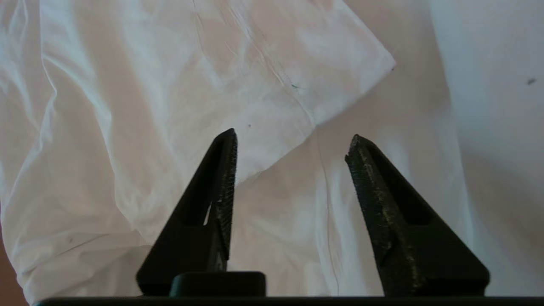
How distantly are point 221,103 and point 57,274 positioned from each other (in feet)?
0.881

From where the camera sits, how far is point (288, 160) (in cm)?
19.3

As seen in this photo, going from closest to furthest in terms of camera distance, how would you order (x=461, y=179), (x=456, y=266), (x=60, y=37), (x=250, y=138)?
(x=456, y=266) → (x=461, y=179) → (x=250, y=138) → (x=60, y=37)

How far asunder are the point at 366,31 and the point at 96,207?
323 millimetres

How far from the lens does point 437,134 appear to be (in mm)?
129

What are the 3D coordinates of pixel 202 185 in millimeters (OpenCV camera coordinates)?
(-25, 11, 99)

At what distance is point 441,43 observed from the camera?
0.415ft

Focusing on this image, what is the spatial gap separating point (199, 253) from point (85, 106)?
0.283 meters

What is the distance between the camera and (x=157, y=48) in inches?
9.31

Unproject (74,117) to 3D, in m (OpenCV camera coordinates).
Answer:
(-0.213, -0.040, 0.293)

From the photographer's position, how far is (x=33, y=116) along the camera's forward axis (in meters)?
0.312

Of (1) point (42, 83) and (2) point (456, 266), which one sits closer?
(2) point (456, 266)

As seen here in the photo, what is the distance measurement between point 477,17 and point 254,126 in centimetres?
13.6

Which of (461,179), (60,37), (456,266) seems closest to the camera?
(456,266)

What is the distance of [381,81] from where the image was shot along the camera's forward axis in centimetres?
15.0

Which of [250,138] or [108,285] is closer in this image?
[250,138]

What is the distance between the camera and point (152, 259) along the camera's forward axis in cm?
7.3

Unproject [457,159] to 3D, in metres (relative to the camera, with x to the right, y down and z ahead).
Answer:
(0.082, 0.002, 0.121)

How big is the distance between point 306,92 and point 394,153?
0.215 feet

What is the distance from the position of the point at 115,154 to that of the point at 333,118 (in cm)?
21.7

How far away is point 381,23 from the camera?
15.0 centimetres

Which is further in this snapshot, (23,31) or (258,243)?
(23,31)

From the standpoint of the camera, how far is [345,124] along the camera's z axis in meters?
0.165
